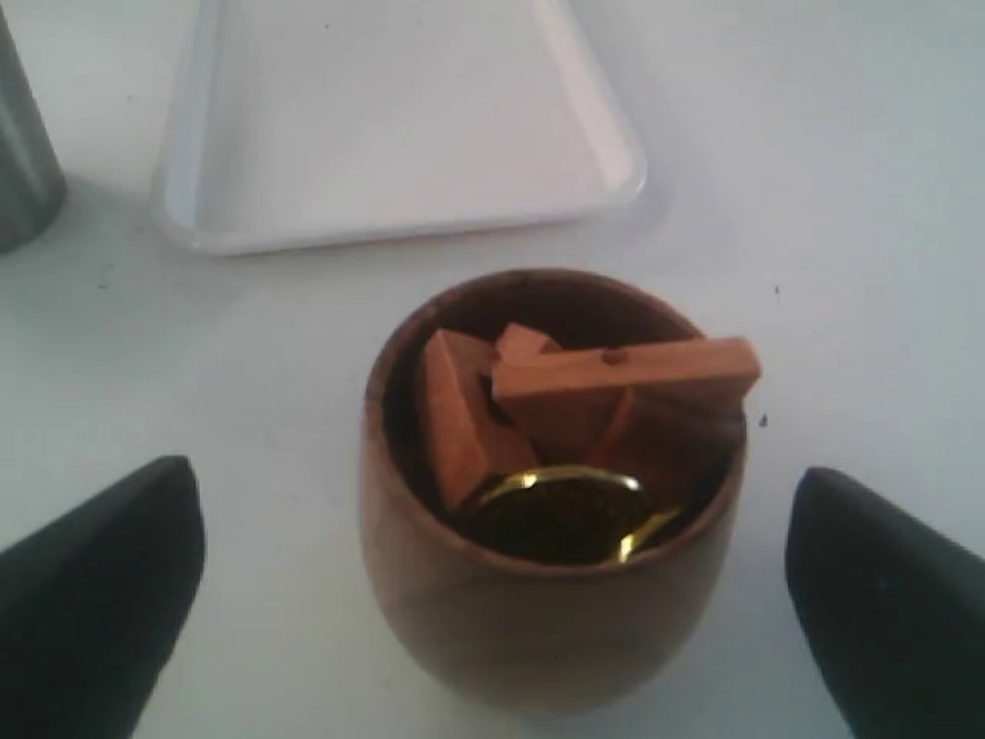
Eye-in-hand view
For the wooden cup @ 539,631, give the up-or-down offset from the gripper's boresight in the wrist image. I'd say 0.012 metres down.
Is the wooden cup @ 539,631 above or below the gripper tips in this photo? The wooden cup @ 539,631 appears below the gripper tips in the photo.
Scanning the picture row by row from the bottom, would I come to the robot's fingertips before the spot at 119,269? Yes.
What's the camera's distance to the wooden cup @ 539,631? That's 0.120 metres.
